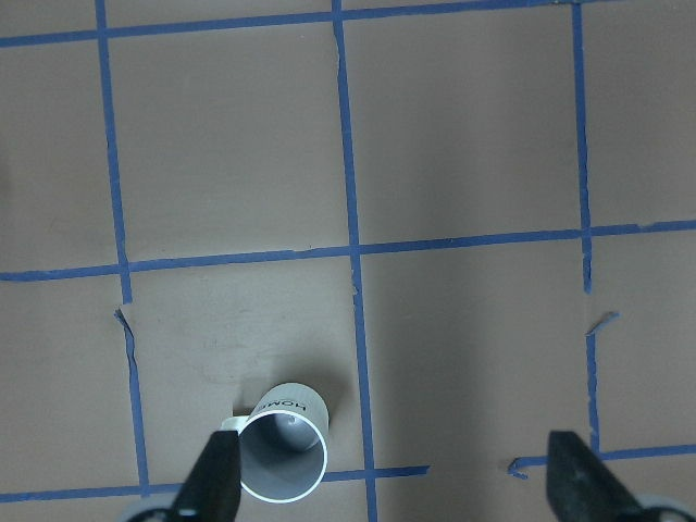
Question: How far vertically does the cup @ column 284, row 456 sit from the gripper's forward line, in the gripper's own frame?
Answer: 7.1in down

Question: How far forward must the end effector still travel before its fingertips come level with the cup @ column 284, row 456?
Answer: 13.3in

Question: How far does the cup @ column 284, row 456 sit to either side of the jaws?
Answer: 3.3in left

